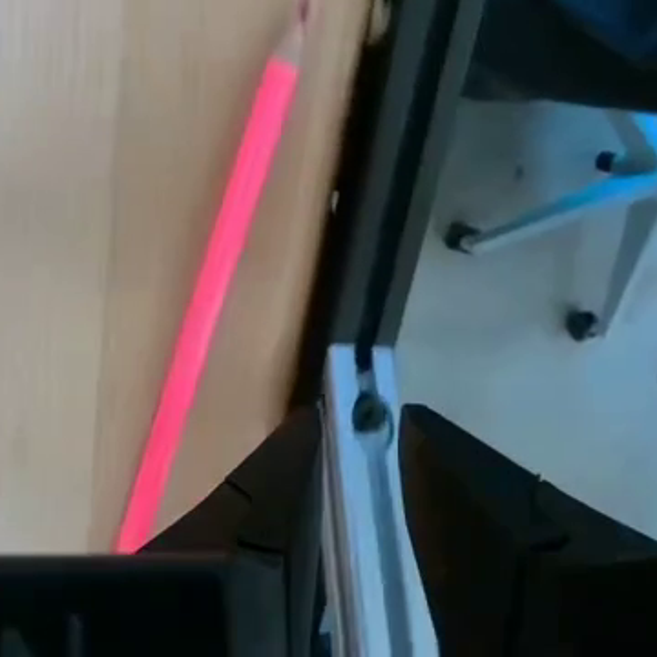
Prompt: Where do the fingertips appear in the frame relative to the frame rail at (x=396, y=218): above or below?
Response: In the frame, the fingertips are below the frame rail at (x=396, y=218).

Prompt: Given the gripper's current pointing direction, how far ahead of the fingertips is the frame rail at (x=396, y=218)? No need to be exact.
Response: 2 inches more.

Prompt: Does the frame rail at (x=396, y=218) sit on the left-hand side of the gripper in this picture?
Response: No.

